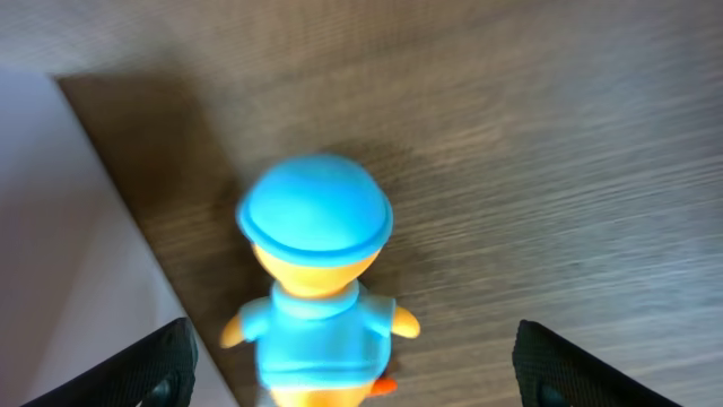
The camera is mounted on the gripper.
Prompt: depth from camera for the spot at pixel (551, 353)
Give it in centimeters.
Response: 7.8 cm.

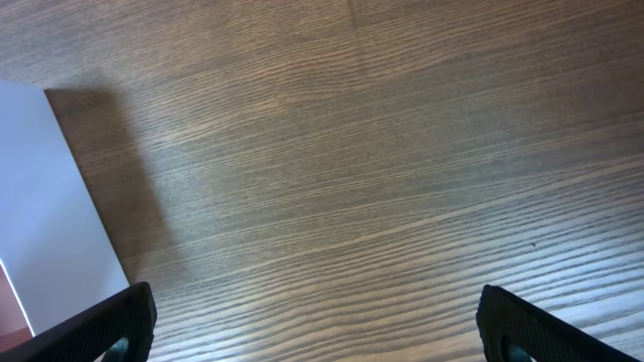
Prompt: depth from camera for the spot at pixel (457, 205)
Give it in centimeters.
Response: 27.1 cm.

